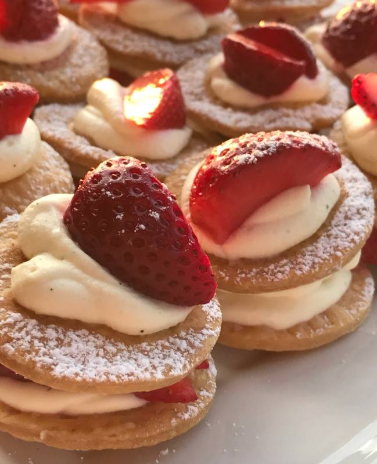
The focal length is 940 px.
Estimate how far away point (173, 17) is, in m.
0.362
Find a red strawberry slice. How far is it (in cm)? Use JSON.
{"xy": [139, 232], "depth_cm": 22.7}
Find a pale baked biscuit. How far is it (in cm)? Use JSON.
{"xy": [90, 153], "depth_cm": 30.3}
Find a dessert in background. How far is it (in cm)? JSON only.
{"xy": [282, 237], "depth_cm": 26.3}
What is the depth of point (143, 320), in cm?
22.9
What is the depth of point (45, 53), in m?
0.327
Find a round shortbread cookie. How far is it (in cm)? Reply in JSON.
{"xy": [309, 250], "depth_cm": 26.5}
